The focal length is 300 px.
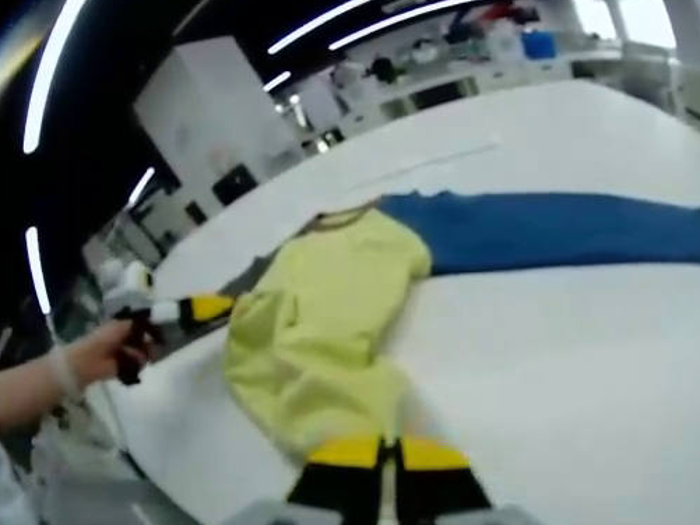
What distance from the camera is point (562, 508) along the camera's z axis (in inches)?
2.95

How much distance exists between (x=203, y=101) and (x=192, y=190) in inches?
42.04

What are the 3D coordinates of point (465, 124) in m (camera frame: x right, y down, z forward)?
(0.264, -0.338, 0.608)

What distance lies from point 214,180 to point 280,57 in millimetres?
3590

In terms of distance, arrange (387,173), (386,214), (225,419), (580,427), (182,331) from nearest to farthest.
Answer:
(580,427)
(225,419)
(182,331)
(386,214)
(387,173)

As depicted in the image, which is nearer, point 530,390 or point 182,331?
point 530,390

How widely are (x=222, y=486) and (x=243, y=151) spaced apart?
3.021 meters

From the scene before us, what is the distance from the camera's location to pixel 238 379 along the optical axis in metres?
0.271

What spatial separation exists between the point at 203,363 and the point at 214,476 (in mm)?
190

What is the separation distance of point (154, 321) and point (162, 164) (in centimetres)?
357.7

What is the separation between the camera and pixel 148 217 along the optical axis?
15.580 feet

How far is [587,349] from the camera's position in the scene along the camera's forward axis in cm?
13.3

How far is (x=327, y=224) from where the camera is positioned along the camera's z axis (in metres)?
0.477

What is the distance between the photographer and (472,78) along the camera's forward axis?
1819 millimetres

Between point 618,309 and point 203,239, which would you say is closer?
point 618,309

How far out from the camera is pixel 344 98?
2301 millimetres

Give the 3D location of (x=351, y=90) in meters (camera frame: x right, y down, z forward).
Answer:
(-0.030, -1.510, 2.238)

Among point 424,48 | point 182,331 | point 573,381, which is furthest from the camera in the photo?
point 424,48

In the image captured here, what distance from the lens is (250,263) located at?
1.823ft

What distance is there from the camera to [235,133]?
2.654 m

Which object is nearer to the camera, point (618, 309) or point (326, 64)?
point (618, 309)

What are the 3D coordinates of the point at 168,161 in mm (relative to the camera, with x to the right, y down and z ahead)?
(-2166, -1249, 2848)

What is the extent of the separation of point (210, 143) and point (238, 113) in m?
0.423
